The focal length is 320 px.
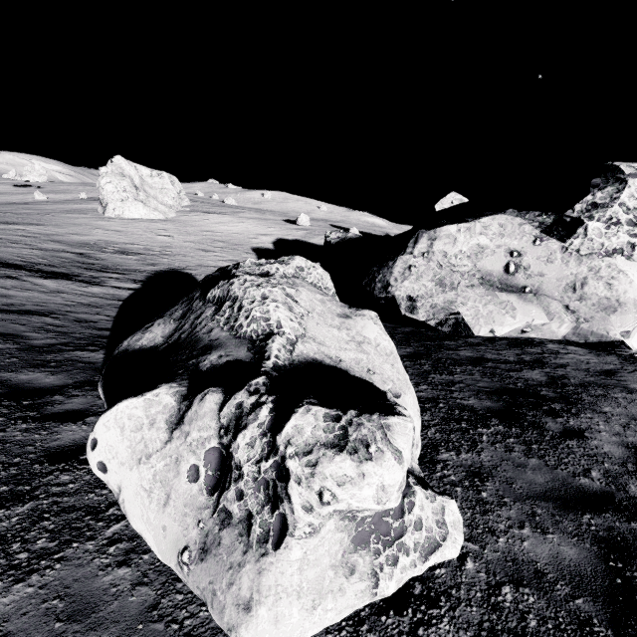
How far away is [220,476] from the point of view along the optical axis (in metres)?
2.66

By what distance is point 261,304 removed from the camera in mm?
4293

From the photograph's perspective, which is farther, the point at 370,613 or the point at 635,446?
the point at 635,446

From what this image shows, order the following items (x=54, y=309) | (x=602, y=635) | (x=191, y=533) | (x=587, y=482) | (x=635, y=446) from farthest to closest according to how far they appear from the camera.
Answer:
(x=54, y=309)
(x=635, y=446)
(x=587, y=482)
(x=602, y=635)
(x=191, y=533)

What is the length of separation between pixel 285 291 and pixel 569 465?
5602 mm

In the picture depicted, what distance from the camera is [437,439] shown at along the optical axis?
18.6 ft

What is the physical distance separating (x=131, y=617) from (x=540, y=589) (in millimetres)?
3684

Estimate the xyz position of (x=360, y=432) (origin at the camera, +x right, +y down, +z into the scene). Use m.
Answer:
(0.30, 0.80, 2.23)

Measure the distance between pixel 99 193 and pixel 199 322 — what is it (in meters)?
46.6

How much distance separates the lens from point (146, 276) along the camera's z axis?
803 inches

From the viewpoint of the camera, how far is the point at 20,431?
4348 millimetres

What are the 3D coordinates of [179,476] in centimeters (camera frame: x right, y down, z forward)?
(-120, 137, 276)

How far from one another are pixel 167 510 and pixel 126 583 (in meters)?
0.66

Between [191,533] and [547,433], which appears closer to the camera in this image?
[191,533]

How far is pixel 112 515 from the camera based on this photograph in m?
3.29

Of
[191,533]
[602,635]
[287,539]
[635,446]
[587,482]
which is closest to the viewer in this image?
[287,539]

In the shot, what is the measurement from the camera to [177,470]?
2787mm

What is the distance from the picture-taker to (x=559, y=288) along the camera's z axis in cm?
1209

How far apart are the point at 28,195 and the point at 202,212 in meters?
38.2

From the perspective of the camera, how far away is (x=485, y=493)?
442 cm

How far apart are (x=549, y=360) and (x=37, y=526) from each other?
1439cm

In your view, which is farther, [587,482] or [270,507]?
[587,482]

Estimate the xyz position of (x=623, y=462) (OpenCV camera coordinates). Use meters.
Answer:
(5.45, 2.57, 5.69)
